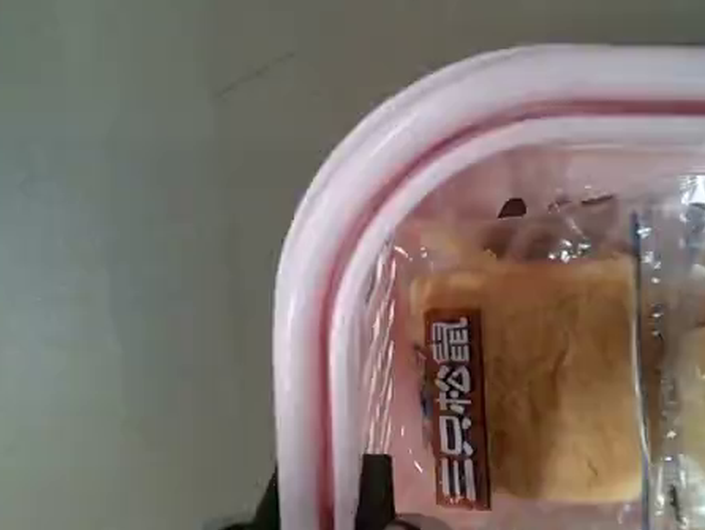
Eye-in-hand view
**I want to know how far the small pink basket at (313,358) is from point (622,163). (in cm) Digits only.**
16.5

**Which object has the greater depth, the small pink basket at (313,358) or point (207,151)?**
point (207,151)

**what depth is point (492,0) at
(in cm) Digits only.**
22.3

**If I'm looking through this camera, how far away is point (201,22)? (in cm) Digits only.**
23.2

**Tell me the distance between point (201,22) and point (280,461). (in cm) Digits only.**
17.6

